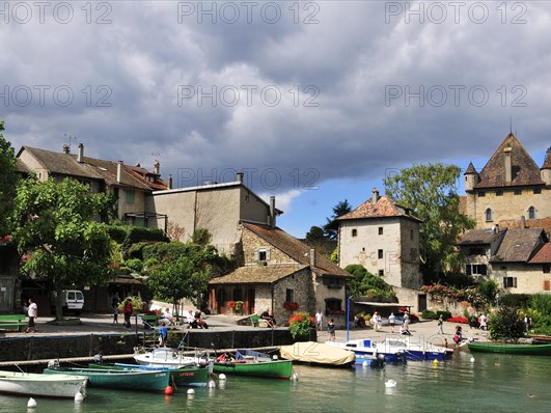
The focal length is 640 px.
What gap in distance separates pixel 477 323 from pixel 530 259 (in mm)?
14841

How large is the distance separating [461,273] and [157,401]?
55878 mm

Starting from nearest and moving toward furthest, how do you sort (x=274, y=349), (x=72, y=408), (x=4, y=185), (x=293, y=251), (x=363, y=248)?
(x=72, y=408) < (x=4, y=185) < (x=274, y=349) < (x=293, y=251) < (x=363, y=248)

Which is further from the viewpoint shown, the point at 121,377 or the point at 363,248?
the point at 363,248

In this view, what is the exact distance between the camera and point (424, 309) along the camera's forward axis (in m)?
64.2

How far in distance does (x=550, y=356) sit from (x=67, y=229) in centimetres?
3359

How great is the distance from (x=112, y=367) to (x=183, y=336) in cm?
690

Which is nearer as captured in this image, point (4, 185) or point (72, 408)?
point (72, 408)

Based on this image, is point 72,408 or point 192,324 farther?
point 192,324

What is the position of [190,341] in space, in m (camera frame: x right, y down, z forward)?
(-4.63, 7.38, 34.62)

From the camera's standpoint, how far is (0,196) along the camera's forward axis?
97.7 feet

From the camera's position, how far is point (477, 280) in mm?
73803

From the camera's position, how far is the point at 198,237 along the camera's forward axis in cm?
5926

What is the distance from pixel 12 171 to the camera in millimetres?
32484

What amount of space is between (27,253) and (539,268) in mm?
52821

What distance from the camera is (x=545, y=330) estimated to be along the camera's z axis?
5767cm

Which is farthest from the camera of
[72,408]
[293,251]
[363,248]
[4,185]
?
[363,248]

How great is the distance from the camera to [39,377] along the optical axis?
77.7 ft

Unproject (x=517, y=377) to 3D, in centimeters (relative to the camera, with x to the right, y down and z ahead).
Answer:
(1298, 916, 3402)

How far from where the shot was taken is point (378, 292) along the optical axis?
61.9 m

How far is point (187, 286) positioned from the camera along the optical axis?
41.3 meters

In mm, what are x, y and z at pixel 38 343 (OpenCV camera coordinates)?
(-10562, 6140, 28420)

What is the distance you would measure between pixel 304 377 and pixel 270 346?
7775mm
